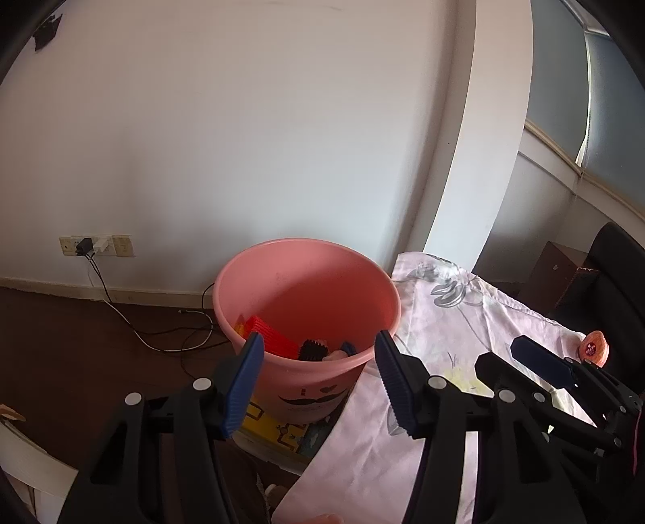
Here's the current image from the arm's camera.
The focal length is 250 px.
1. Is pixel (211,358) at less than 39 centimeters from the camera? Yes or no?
No.
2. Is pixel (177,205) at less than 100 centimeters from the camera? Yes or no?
Yes.
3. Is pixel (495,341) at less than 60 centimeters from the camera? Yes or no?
Yes.
